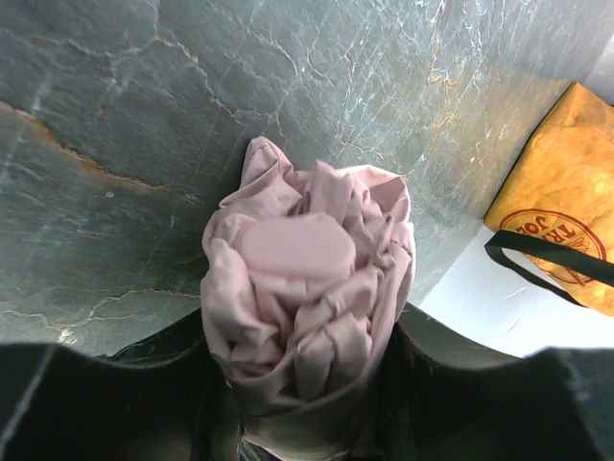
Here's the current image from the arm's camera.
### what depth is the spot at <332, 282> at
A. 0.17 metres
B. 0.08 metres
B. 0.08 metres

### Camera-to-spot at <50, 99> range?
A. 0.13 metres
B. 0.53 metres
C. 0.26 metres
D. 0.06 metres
D. 0.06 metres

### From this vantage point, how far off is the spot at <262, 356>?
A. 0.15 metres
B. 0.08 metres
B. 0.08 metres

